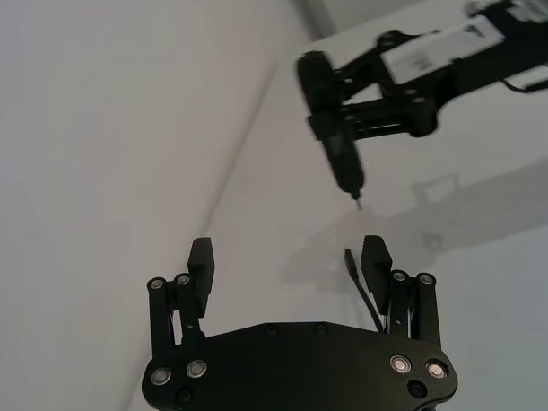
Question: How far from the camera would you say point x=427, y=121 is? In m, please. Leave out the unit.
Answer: 0.197

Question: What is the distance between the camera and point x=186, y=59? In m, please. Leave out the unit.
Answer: 0.479

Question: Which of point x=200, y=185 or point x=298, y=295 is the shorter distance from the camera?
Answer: point x=298, y=295

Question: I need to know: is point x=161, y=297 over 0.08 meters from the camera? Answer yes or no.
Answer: yes

